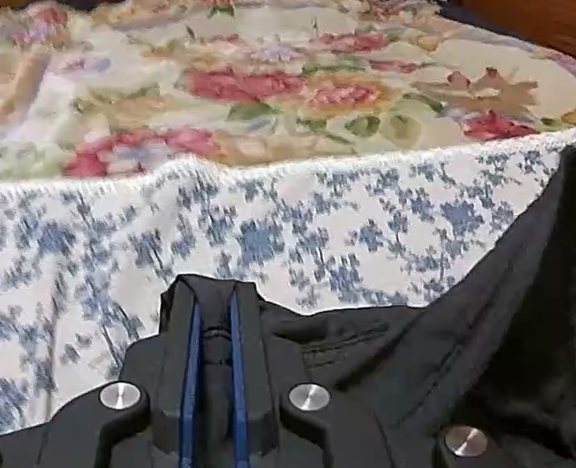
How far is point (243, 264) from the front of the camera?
1.476 feet

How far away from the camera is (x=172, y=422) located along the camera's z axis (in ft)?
0.241

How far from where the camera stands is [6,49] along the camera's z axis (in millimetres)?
1050

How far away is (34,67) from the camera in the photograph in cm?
95.1

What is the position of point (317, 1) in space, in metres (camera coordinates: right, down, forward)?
(0.097, -0.649, 1.335)

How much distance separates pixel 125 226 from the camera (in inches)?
18.76

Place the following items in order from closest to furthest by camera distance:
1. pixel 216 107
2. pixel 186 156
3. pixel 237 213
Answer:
pixel 237 213
pixel 186 156
pixel 216 107

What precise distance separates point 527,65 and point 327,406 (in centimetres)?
97.7

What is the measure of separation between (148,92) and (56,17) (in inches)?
24.53

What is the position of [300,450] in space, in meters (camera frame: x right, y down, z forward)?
(0.003, 0.033, 0.073)

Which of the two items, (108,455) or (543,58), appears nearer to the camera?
(108,455)

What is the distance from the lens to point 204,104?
2.565ft

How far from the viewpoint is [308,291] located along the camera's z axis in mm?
422

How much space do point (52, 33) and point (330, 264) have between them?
1.062 m

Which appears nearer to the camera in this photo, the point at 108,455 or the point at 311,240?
the point at 108,455

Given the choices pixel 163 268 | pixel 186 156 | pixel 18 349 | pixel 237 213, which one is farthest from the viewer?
pixel 186 156

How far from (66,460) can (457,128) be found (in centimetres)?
72.4

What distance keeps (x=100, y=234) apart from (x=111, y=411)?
16.60 inches

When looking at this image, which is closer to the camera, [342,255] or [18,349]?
[18,349]

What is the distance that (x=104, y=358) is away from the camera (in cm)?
33.5

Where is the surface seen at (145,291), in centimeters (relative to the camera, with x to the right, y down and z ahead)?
(-11.6, 4.8, 40.6)

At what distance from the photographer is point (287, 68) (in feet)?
3.148

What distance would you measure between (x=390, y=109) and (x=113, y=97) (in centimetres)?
46.1
